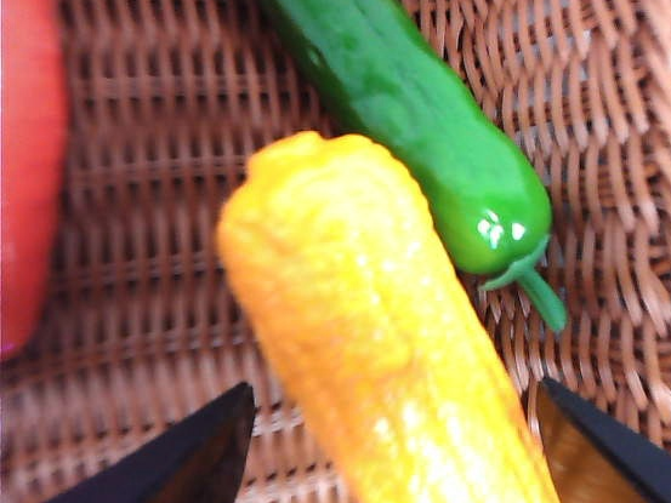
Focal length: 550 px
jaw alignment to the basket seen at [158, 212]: left by 6.5 cm, up by 3.1 cm
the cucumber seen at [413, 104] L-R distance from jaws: right by 0.3 cm
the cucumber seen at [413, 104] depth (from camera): 13.6 cm
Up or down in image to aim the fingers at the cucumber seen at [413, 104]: up
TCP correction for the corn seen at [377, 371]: left by 0.5 cm, up by 1.1 cm
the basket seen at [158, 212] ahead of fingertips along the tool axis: 3.9 cm
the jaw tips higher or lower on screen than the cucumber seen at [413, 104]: lower
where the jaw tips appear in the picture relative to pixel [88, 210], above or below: below
